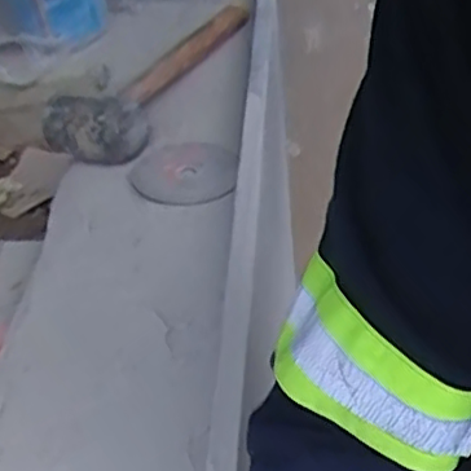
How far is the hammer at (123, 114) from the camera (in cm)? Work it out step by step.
Edges: (42, 127), (249, 16)
True span across the view ≈ 25.5 cm
Span in the image = √((249 - 42)² + (127 - 16)²) = 235 px
Focal length ≈ 780 px
Depth = focal length · true span / span in the image = 780 · 25.5 / 235 = 84.6 cm
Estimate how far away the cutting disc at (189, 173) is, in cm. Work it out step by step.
Edges: (128, 174), (237, 173)
True span across the view ≈ 10.3 cm
Span in the image = √((237 - 128)² + (174 - 173)²) = 109 px
Depth = focal length · true span / span in the image = 780 · 10.3 / 109 = 73.7 cm
